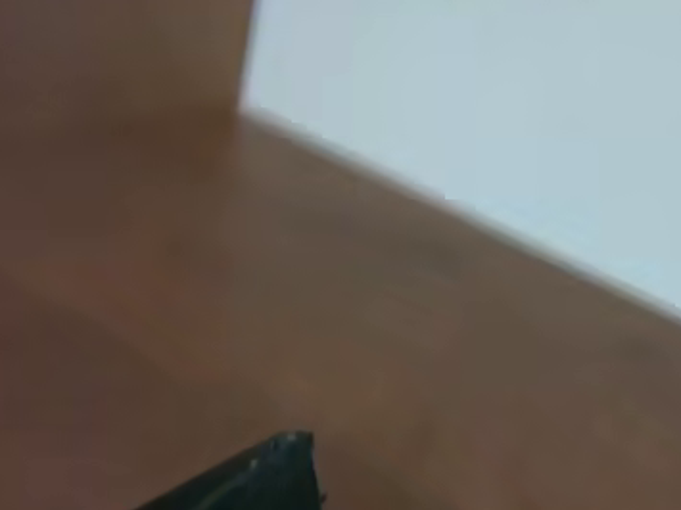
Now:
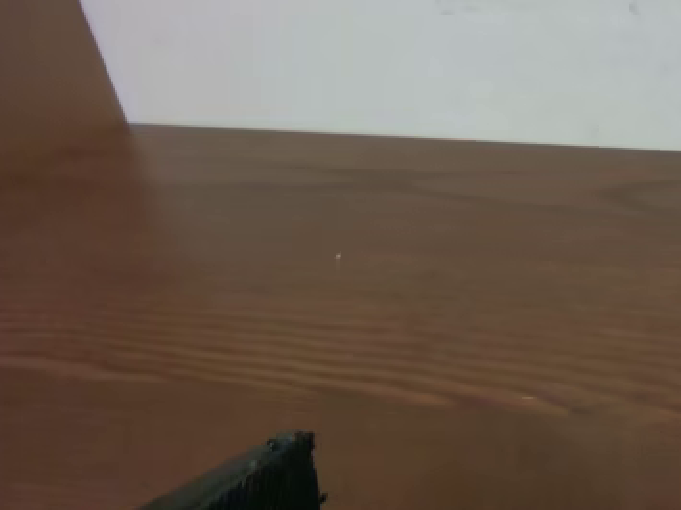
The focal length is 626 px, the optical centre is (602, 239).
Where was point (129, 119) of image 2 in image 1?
[245, 100]
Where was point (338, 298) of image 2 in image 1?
[373, 352]
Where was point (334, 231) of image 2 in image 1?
[387, 284]
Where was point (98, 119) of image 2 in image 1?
[225, 96]
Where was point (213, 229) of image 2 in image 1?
[288, 241]
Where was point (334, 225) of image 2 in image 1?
[389, 278]
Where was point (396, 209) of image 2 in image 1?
[444, 283]
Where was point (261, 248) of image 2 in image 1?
[323, 276]
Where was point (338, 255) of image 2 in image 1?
[384, 310]
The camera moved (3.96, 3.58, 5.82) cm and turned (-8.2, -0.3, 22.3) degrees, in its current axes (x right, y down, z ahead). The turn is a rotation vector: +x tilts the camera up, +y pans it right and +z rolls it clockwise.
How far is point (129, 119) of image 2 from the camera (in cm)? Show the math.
In image 1: (245, 100)
Lens distortion: too large to triangulate
Estimated depth ~ 65.0 cm
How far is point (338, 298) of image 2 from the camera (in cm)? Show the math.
In image 1: (373, 352)
Lens distortion: small
Corrected for the turn = (373, 352) rotated by (8.2, 0.3, -22.3) degrees = (424, 339)
Shift in x = 424 - 338 = 86 px
Pixels from centre = 424 - 602 = -178 px
Depth = (focal length * move right - pixels from centre * move ahead) / shift = (626 * 3.96 - (-178) * 5.82) / 86 = (2478.96 - (-1035.96)) / 86 = 3514.92 / 86 = 40.9 cm
